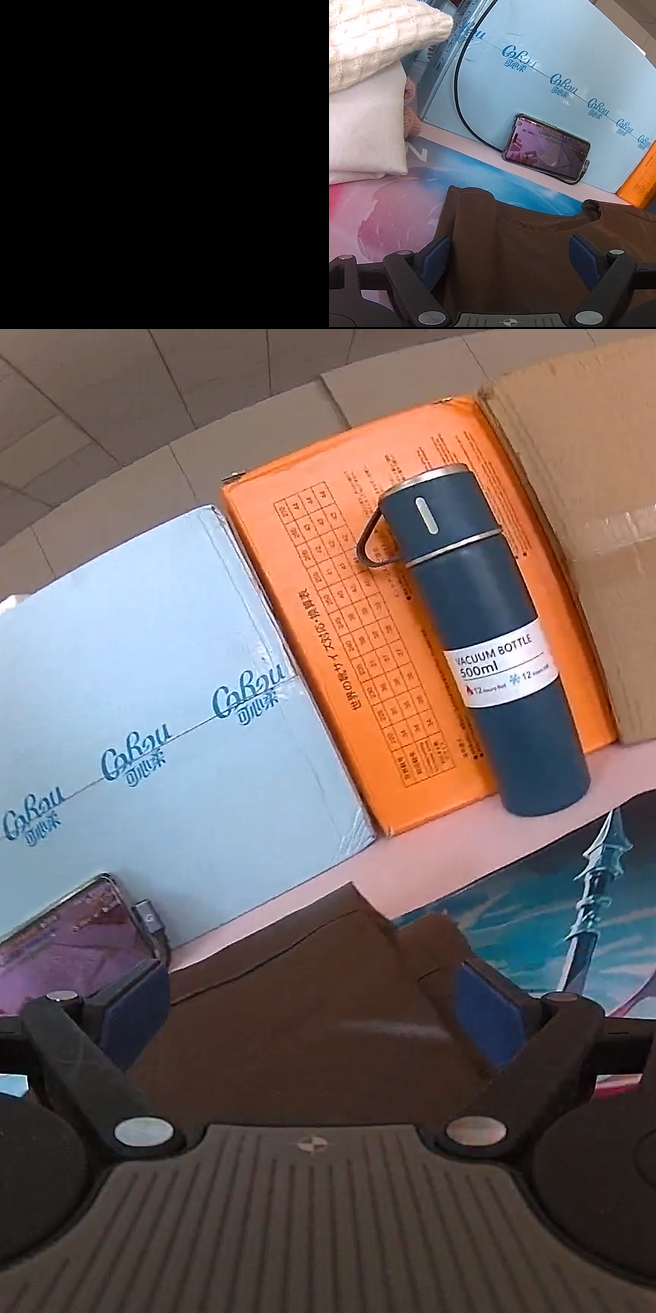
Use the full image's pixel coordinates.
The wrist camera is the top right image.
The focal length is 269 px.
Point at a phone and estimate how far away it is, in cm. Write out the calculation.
Position in the image: (547, 150)
Opposite edges: (540, 172), (557, 128)
Size in the image = √((557 − 540)² + (172 − 128)²) = 47 px
True size ≈ 7.8 cm
Depth = focal length × true size / size in the image = 269 × 7.8 / 47 = 44.6 cm
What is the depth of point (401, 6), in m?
0.18
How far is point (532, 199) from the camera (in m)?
0.33
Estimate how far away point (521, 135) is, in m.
0.40
